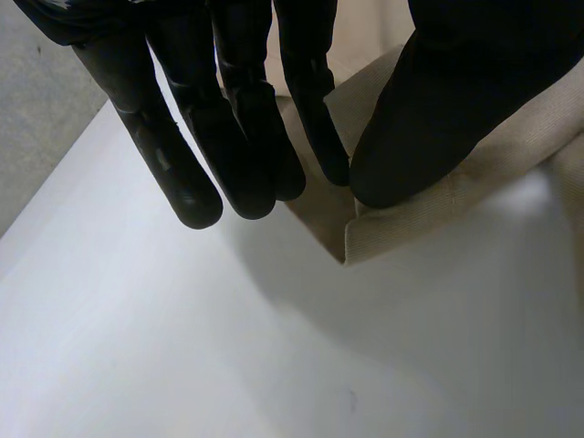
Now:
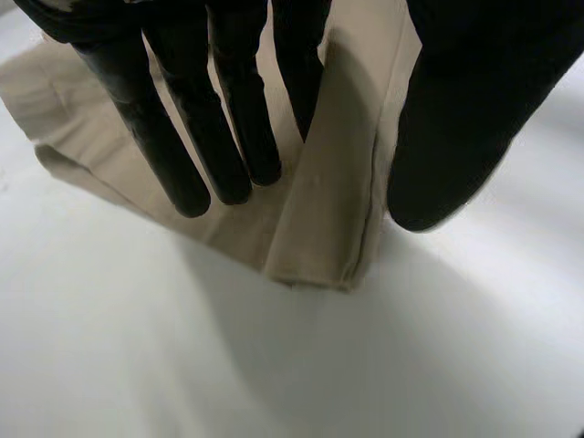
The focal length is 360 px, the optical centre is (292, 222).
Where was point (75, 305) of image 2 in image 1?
out of view
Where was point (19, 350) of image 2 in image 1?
out of view
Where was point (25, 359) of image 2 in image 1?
out of view
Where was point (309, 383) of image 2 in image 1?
out of view
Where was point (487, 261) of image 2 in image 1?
out of view
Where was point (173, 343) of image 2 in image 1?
out of view
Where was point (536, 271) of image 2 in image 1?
out of view
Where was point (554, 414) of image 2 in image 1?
out of view
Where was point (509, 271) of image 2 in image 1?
out of view
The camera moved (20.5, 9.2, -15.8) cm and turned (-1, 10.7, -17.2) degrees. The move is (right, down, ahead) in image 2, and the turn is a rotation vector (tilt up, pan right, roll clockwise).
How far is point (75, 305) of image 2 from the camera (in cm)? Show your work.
Same point in image 1: out of view, so can't triangulate
Depth ≈ 18.3 cm
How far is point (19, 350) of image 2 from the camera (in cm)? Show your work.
Same point in image 1: out of view, so can't triangulate
Depth ≈ 17.6 cm
